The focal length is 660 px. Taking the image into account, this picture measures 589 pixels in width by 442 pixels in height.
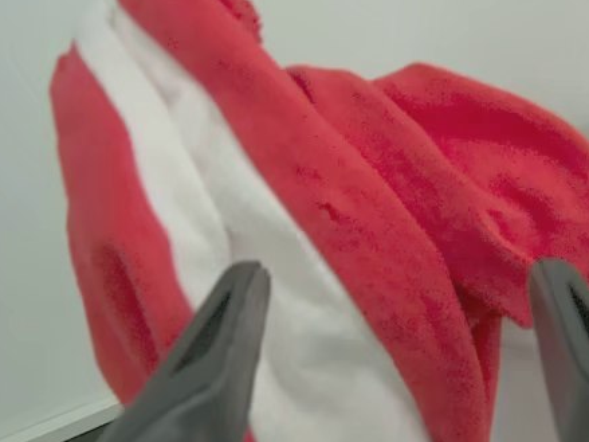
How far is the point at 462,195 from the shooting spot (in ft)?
0.40

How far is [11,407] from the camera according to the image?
0.66 metres

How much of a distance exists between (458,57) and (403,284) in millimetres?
773

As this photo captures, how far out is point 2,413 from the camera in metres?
0.65

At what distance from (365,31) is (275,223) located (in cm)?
63.2

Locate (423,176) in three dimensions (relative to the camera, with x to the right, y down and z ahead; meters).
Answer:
(0.025, -0.009, 0.124)

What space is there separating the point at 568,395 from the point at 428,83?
7.5 centimetres

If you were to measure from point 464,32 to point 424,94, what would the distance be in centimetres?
74.2

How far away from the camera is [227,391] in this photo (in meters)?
0.09

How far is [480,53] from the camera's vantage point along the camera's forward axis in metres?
0.86

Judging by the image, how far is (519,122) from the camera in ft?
0.43

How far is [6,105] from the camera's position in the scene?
1.694 feet

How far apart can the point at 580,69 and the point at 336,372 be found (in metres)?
1.10

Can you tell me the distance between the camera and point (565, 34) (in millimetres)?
970

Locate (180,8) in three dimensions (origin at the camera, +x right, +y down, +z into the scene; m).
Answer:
(-0.021, -0.040, 0.127)

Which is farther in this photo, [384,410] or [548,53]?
[548,53]

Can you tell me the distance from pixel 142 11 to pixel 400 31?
26.04 inches

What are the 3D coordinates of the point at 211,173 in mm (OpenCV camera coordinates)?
(-15, -9, 124)

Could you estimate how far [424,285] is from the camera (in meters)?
0.12
